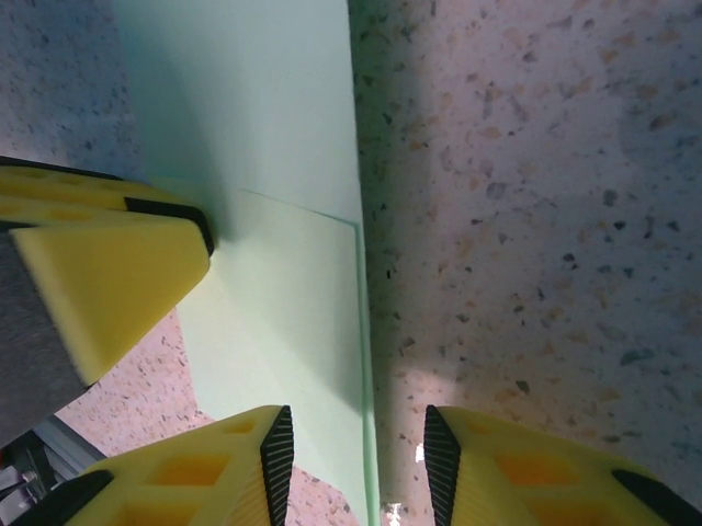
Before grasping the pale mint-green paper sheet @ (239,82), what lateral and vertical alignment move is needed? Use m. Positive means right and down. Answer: -0.029, -0.067
